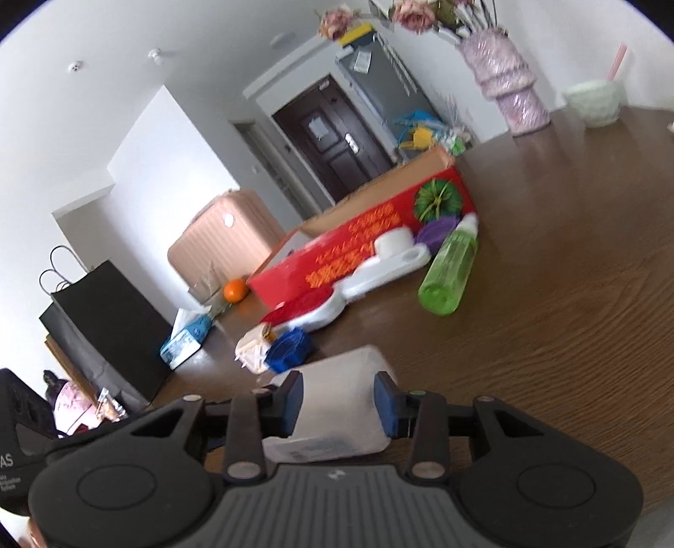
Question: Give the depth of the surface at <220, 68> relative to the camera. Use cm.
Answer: 268.6 cm

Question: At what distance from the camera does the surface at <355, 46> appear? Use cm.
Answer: 230.9 cm

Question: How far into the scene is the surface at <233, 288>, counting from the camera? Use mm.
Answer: 731 mm

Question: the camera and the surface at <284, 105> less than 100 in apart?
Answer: No

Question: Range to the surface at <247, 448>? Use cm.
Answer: 6.4 cm

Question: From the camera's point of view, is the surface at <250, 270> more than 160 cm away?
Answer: No

